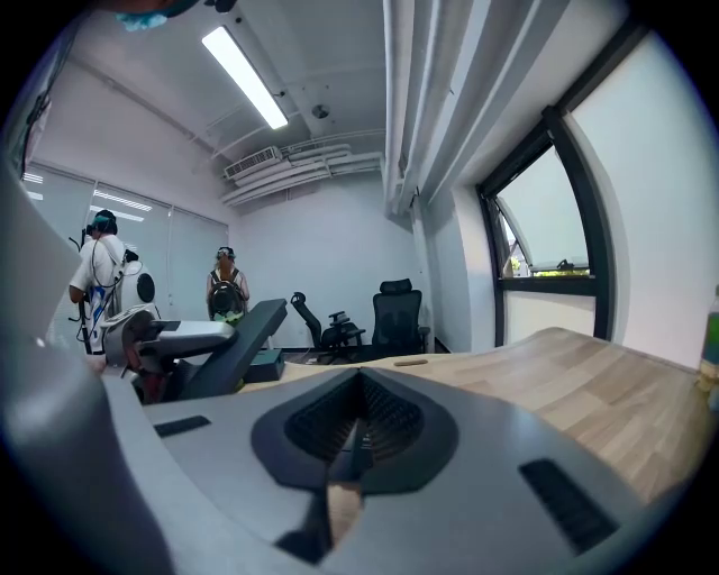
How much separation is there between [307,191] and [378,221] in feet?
4.156

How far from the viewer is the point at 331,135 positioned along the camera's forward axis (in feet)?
6.073

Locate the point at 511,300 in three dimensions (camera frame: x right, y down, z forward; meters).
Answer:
(1.187, 0.123, 1.043)

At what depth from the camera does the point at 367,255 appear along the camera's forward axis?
92.08 inches

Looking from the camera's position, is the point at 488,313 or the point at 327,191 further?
the point at 327,191

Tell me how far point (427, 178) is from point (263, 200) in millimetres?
2650

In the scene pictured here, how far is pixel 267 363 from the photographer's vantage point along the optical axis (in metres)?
0.485

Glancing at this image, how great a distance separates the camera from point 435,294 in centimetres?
209.6

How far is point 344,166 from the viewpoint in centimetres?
209.1

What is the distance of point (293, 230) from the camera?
249.9 cm

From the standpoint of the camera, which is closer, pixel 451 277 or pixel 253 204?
pixel 451 277

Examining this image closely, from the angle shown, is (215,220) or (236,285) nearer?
(236,285)

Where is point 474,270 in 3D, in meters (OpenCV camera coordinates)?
(0.923, -0.113, 1.185)

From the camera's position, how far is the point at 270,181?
2107 mm

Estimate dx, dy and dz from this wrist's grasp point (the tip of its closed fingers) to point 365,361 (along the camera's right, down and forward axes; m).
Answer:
(0.067, 0.513, 1.084)

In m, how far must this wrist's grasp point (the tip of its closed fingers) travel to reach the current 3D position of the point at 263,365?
0.520

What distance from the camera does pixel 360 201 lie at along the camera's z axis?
2.358m

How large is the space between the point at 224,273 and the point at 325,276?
1.327m

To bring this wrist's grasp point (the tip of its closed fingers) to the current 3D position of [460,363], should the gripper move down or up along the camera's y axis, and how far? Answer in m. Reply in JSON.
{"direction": "down", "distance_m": 0.191}

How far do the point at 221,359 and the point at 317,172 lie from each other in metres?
2.641

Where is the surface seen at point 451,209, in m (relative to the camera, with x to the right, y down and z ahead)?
(0.821, -0.660, 1.315)

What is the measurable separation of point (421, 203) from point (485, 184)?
89.7 cm

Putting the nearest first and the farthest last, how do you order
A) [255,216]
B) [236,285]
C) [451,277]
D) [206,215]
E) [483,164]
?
[483,164], [236,285], [451,277], [206,215], [255,216]

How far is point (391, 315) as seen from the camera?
1592 millimetres

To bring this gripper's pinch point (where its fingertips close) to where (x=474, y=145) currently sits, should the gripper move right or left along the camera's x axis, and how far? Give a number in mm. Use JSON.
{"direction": "right", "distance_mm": 735}

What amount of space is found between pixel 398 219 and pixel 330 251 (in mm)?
1062

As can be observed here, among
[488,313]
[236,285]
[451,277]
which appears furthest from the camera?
[451,277]
